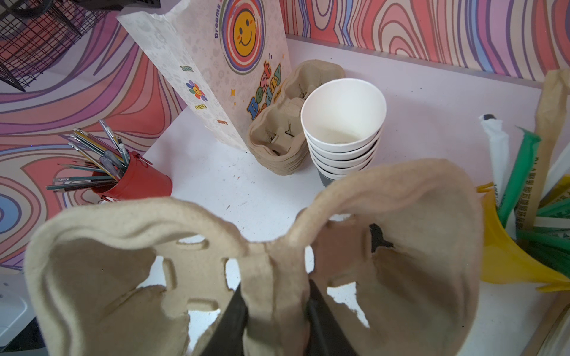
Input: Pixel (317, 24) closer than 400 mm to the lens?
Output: no
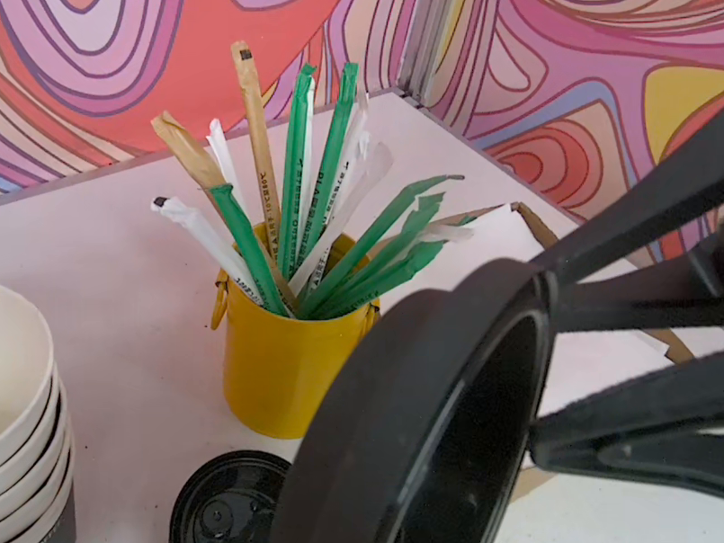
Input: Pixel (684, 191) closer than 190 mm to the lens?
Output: yes
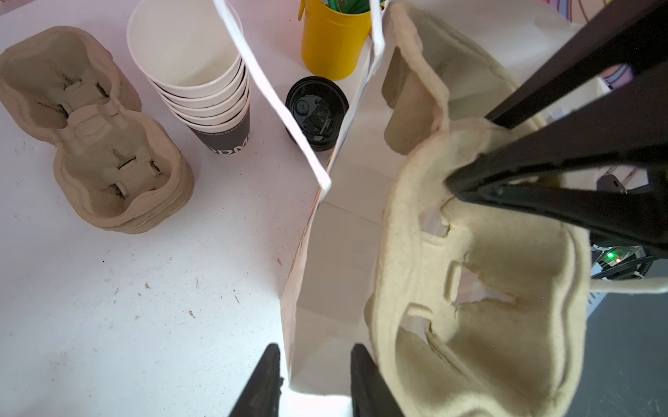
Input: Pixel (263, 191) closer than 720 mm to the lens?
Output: yes
